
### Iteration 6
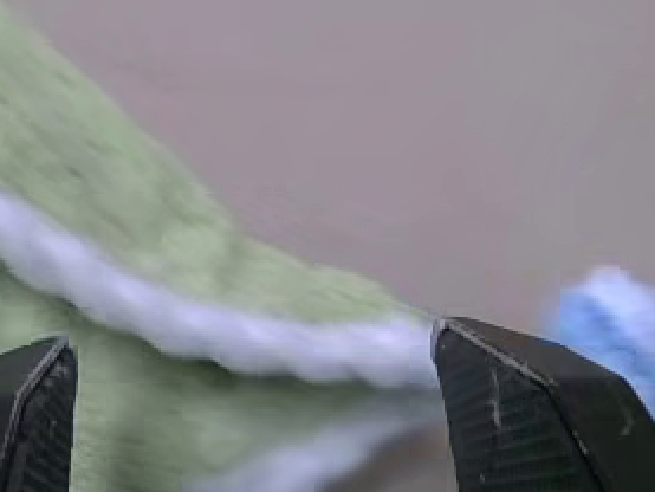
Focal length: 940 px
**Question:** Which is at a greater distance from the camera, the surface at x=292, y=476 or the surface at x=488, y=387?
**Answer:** The surface at x=292, y=476.

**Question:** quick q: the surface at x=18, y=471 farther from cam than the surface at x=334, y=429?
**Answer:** No.

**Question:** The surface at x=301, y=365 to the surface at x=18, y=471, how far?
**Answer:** 5.7 cm.


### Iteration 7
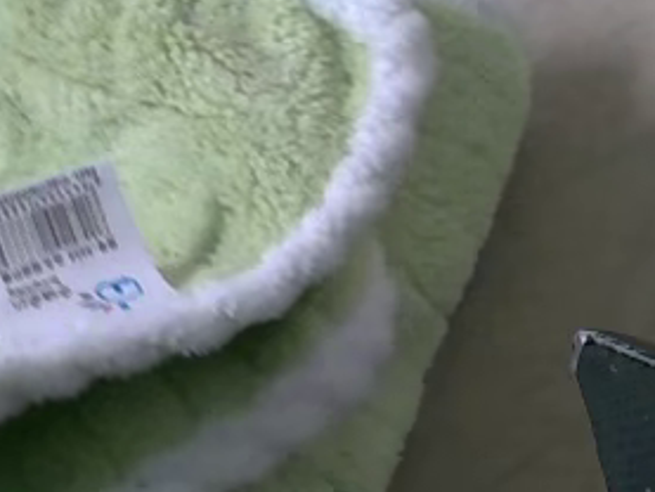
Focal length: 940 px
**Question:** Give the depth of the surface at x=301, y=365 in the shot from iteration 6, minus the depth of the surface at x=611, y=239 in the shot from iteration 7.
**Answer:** -4.2 cm.

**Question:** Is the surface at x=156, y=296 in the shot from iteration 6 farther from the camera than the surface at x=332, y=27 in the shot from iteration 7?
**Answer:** No.

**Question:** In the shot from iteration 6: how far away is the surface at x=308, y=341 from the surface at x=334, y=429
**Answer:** 2.0 cm.

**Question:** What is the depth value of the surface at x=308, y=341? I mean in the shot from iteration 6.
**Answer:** 12.2 cm.

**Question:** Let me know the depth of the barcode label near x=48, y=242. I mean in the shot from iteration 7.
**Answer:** 13.9 cm.

